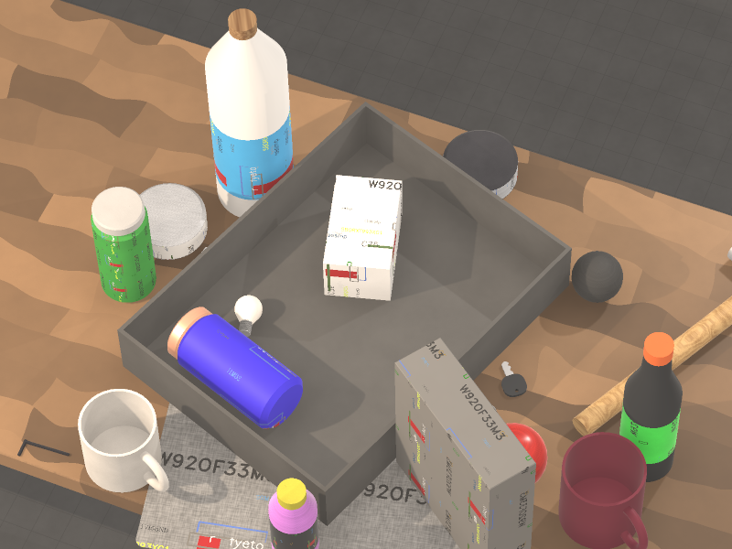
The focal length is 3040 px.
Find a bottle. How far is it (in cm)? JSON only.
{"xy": [653, 406], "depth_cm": 310.8}
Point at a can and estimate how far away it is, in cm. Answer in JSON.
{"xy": [485, 159], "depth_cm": 341.9}
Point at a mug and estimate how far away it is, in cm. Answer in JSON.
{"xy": [122, 442], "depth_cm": 326.3}
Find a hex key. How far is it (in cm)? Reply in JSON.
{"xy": [41, 446], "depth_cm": 326.4}
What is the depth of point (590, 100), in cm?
430.1
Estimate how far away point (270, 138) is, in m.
3.30
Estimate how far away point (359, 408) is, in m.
3.28
